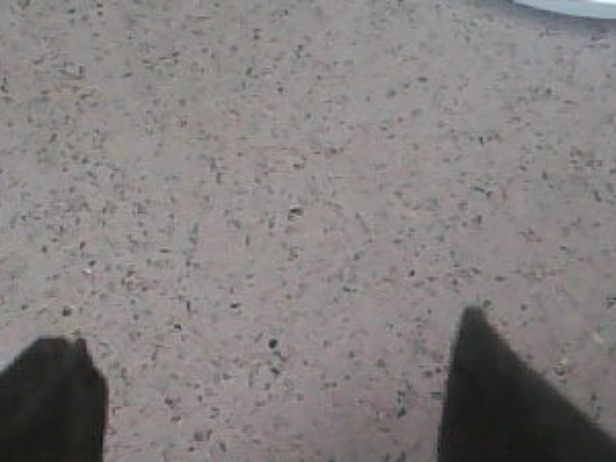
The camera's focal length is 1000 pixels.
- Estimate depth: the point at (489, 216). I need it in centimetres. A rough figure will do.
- approximately 30 cm
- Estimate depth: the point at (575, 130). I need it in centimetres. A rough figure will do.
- approximately 31 cm
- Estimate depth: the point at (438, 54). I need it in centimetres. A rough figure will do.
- approximately 32 cm
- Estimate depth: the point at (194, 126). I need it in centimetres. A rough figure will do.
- approximately 31 cm
